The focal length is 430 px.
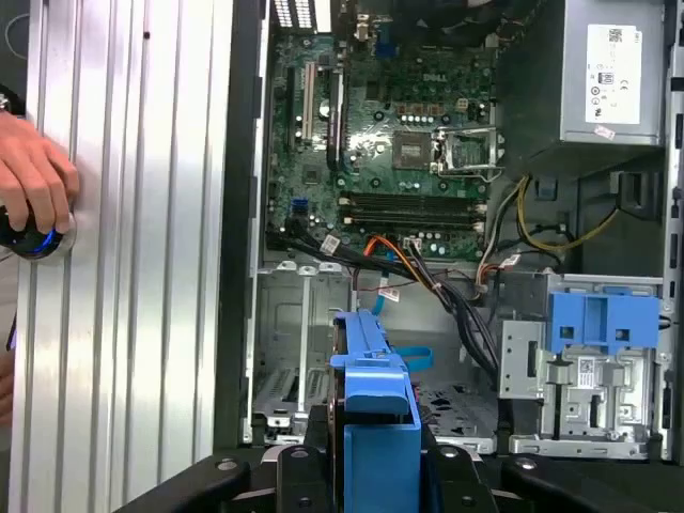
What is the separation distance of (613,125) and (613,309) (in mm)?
144

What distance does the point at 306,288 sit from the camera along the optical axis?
13.10 inches

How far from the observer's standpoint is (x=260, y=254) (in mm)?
337

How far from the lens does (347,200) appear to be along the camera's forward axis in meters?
0.45

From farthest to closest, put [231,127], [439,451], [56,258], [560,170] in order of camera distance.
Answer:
[56,258] > [560,170] > [231,127] > [439,451]

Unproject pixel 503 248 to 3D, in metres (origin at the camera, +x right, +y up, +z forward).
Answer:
(0.185, 0.016, 0.477)

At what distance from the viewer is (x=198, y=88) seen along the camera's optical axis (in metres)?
0.49

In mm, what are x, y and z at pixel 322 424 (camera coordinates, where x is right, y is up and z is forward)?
(-6, -53, 138)

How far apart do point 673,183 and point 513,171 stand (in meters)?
0.15

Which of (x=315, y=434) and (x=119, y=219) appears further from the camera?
(x=119, y=219)

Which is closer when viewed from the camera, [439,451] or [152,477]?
[439,451]

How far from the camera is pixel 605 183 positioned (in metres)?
0.43

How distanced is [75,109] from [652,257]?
0.61m

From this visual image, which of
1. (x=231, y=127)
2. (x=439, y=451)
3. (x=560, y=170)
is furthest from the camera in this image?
(x=560, y=170)

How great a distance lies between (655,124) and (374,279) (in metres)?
0.27

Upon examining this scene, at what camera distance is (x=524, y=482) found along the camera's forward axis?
10.7 cm

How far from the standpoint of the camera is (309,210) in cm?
47.1

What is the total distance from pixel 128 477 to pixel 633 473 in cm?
50.6

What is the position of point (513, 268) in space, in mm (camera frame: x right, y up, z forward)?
(161, -6, 393)

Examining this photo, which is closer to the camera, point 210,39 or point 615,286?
point 615,286

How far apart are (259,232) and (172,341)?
24.1 centimetres

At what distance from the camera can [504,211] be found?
0.47m

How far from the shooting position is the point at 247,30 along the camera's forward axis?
1.035 ft
